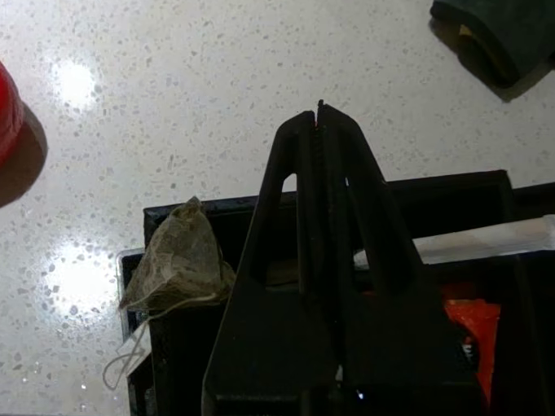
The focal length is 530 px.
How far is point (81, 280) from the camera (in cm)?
28.2
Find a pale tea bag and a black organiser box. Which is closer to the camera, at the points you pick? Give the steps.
Pale tea bag: pixel (178, 255), depth ≈ 18.6 cm
Black organiser box: pixel (484, 194), depth ≈ 24.0 cm
Depths: 18.6 < 24.0
Closer: pale tea bag
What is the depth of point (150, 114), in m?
0.332
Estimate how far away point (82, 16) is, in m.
0.360
